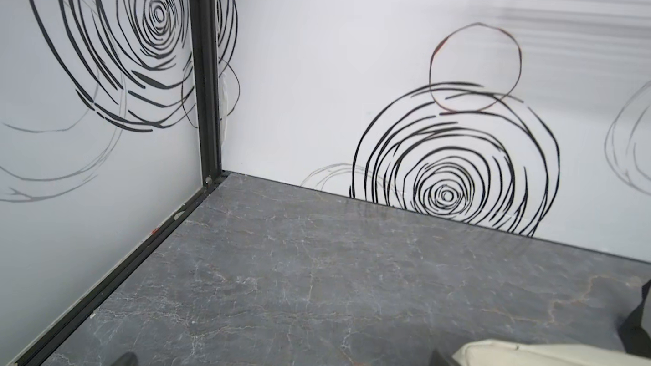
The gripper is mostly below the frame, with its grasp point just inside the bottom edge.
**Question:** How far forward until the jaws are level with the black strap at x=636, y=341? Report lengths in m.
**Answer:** Roughly 0.148 m.

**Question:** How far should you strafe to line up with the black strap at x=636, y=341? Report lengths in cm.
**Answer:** Right by 35.5 cm.

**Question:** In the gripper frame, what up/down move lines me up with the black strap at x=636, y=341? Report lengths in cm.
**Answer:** Down by 17.9 cm.

